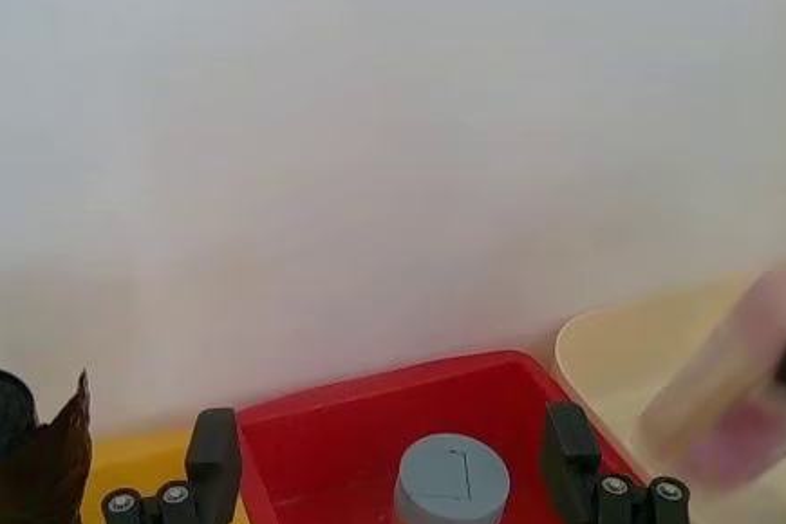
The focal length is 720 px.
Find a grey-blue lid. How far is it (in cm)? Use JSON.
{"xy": [454, 479], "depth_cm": 31.7}
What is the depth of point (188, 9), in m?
0.254
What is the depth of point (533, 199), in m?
0.368
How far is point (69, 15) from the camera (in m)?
0.241
